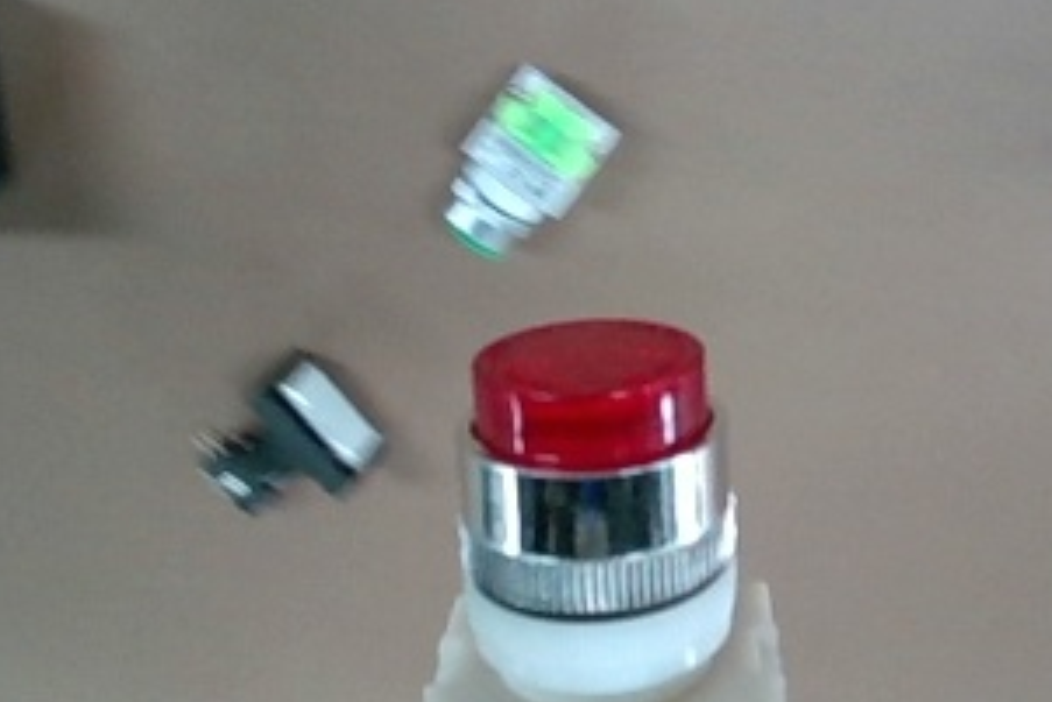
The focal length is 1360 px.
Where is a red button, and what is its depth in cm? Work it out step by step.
Position in the image: (578, 392)
Endpoints: (477, 396), (707, 396)
Apparent size = 707 − 477 = 230 px
Actual size ≈ 2.2 cm
Depth = focal length × actual size / apparent size = 1360 × 2.2 / 230 = 13.0 cm
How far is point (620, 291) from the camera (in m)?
0.511
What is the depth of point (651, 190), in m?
0.499
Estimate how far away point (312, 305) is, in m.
0.514
